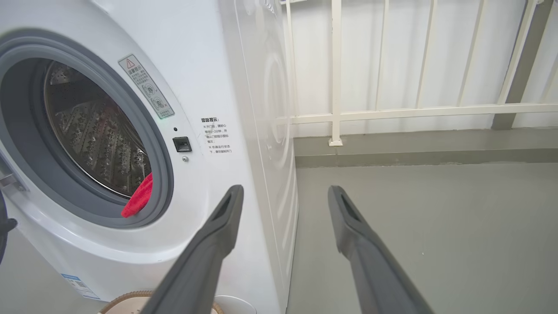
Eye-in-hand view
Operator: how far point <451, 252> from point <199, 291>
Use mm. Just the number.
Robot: 831
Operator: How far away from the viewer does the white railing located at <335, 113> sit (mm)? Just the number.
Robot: 1176
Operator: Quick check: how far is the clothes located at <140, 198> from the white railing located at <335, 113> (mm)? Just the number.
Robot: 1042
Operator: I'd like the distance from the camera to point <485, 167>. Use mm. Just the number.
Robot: 1000
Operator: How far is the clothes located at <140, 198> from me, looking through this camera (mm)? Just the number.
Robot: 393
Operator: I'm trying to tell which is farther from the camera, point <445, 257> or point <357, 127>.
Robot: point <357, 127>
